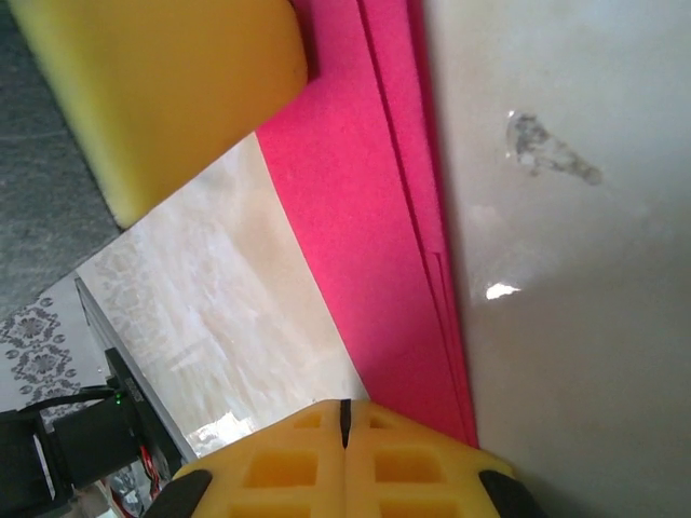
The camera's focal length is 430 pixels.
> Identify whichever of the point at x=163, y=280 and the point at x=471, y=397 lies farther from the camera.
the point at x=163, y=280
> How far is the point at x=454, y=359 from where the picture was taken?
68 mm
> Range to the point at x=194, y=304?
174 mm
